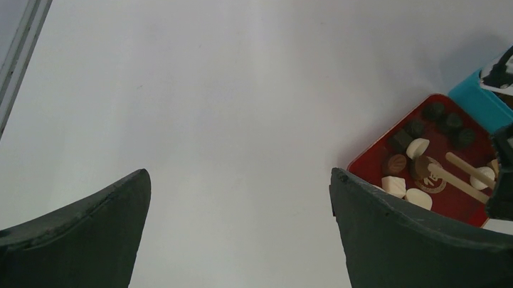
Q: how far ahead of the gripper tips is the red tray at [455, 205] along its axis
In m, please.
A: About 0.111 meters.
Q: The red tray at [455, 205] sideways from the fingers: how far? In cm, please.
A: Close to 29.5 centimeters right.
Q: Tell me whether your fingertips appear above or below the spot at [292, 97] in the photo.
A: In the photo, the fingertips are below the spot at [292, 97].
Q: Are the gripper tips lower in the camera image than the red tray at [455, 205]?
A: No.
